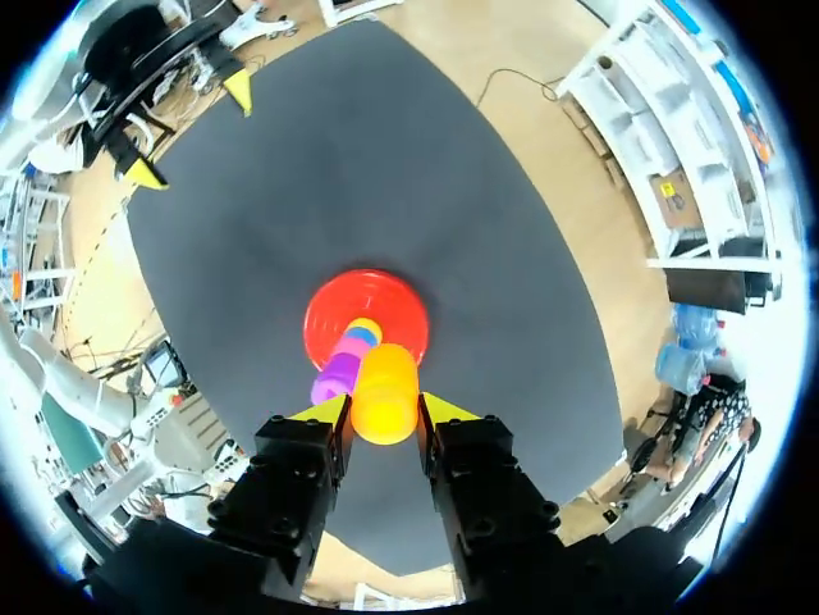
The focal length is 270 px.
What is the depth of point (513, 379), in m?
0.387
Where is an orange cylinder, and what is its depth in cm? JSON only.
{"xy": [385, 396], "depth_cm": 11.0}
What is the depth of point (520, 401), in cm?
39.1
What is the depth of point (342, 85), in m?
0.336
